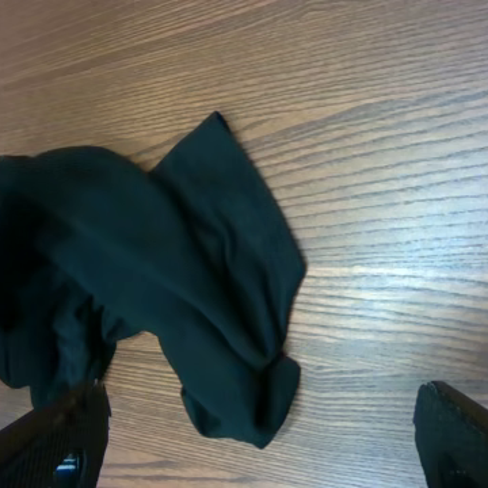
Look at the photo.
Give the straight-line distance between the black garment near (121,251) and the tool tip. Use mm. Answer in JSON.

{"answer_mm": 284}

